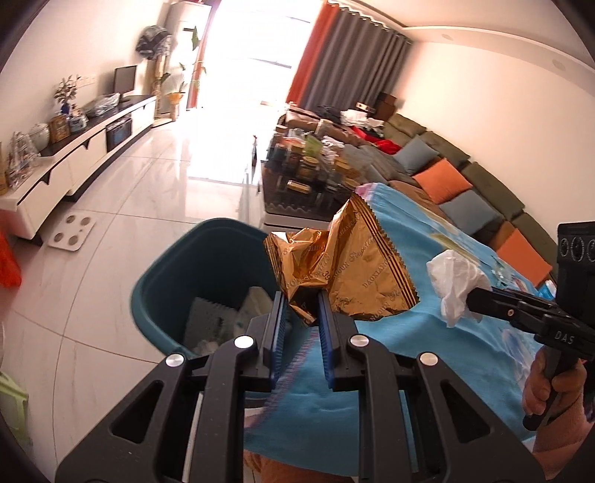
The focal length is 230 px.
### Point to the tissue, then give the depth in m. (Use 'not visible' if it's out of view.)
column 451, row 282, 0.15 m

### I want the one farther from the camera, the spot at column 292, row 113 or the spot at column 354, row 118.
The spot at column 354, row 118.

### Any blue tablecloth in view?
Yes.

